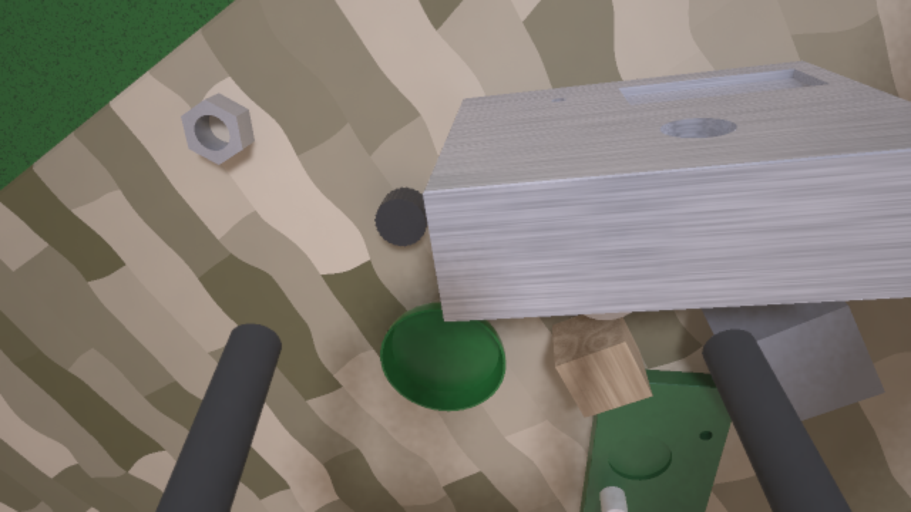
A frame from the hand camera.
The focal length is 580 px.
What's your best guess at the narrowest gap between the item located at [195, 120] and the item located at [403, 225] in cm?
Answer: 6.6
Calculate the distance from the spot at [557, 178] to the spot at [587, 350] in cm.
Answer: 14.1
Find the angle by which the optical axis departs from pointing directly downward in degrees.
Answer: 28
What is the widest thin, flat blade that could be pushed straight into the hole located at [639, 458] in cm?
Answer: 3.4
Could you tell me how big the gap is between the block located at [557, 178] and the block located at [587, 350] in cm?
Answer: 6.7
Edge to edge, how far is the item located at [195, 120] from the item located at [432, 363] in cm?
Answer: 11.0
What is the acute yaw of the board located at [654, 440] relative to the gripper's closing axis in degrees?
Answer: 89
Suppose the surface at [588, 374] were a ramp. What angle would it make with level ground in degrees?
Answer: 0
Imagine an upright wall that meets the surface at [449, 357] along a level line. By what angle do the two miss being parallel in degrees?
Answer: 90
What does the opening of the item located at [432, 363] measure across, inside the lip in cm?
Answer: 6.4
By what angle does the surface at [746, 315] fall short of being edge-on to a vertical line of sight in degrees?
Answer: 0
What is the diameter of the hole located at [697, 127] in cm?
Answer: 2.1
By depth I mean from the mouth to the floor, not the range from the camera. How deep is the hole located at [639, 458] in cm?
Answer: 0.3
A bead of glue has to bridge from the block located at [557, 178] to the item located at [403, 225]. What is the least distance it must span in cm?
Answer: 2.3
